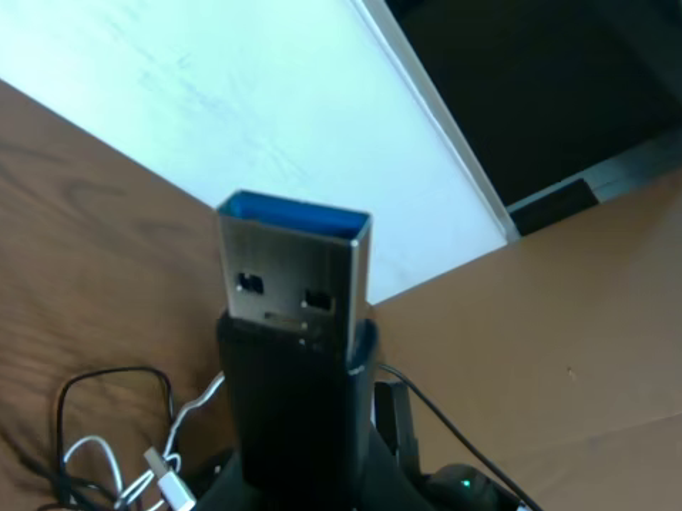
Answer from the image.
Find the depth of point (x=386, y=43). Give it in centimetres. Return JSON.
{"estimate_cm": 56.9}
depth from camera for point (x=507, y=98)
Give it in centimetres. Return JSON.
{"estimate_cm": 82.5}
Has point (x=608, y=265) got more than 50cm of space between it and the camera? Return JSON.
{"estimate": true}
